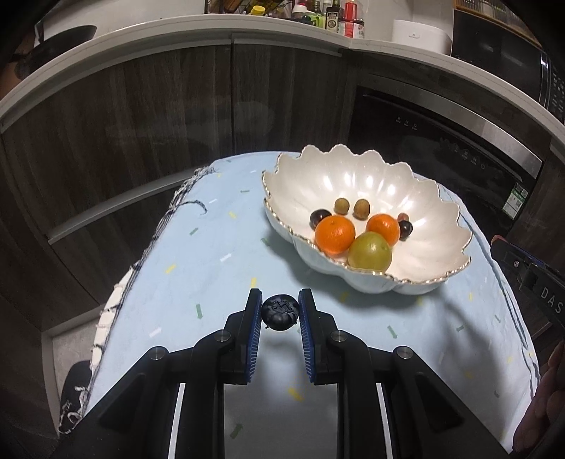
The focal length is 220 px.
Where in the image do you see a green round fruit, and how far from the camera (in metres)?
(369, 250), 0.201 metres

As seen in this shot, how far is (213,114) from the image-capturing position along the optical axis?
0.436 metres

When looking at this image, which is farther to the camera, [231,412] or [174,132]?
[174,132]

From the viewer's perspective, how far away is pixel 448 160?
0.403 m

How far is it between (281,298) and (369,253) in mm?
125

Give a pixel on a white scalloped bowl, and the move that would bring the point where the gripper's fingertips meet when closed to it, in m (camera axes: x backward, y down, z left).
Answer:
(371, 184), offset (-0.210, -0.132, -0.159)

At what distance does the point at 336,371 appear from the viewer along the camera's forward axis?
62 millimetres

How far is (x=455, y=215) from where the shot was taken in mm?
234

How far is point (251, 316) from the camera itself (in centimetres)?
9.1

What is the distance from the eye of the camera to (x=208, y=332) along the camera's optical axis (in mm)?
180

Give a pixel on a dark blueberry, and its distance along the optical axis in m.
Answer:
(280, 314), 0.103 m

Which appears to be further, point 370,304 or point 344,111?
point 344,111

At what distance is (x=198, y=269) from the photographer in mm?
229

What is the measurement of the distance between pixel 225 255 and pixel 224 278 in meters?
0.032

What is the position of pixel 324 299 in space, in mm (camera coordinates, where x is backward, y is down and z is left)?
(-213, 61, -46)

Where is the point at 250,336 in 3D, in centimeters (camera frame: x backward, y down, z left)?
(-7.9, 3.8, 1.1)

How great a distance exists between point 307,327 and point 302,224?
203 millimetres

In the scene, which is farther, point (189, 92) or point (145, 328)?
point (189, 92)

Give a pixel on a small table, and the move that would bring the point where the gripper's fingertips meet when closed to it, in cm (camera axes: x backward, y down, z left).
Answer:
(211,247), offset (-12.3, -2.6, 8.1)

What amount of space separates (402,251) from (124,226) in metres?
0.616

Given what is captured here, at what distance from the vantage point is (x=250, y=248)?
0.843ft
